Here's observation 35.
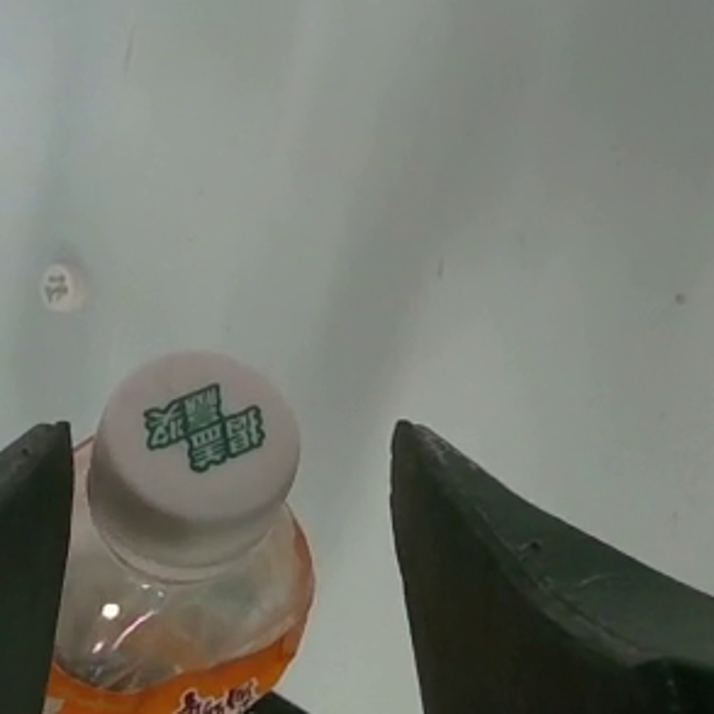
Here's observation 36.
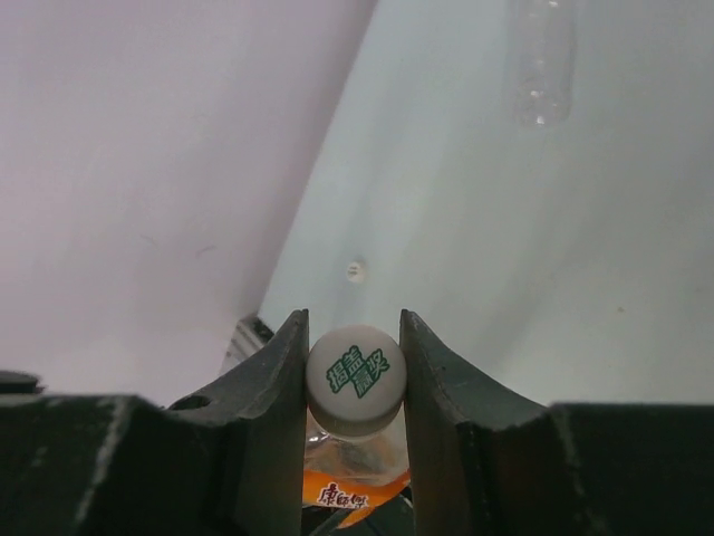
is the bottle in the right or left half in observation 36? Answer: right
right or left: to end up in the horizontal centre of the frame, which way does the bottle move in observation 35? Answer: right
